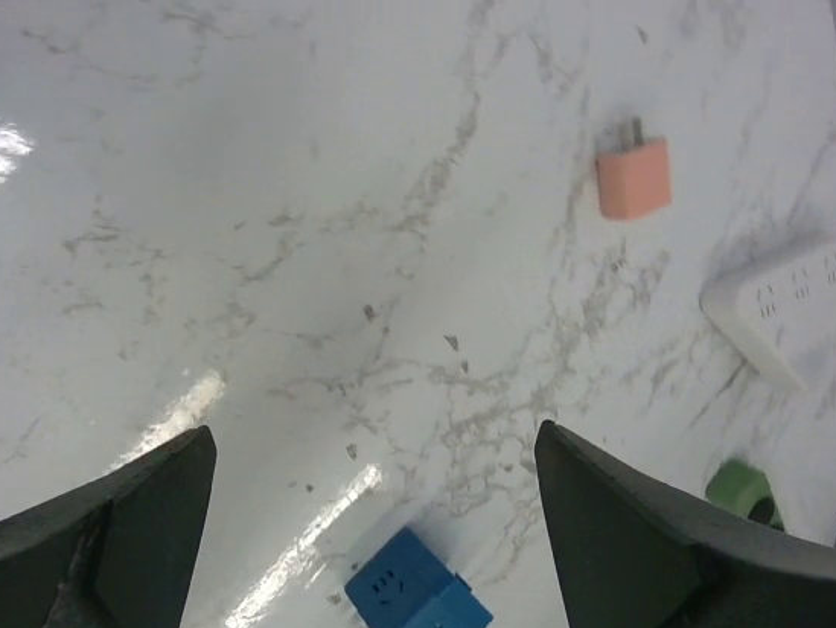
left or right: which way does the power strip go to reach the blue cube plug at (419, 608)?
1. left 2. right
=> 1. left
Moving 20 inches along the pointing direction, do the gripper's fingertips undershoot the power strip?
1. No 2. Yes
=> 1. No
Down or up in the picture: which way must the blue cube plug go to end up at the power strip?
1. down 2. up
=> 2. up
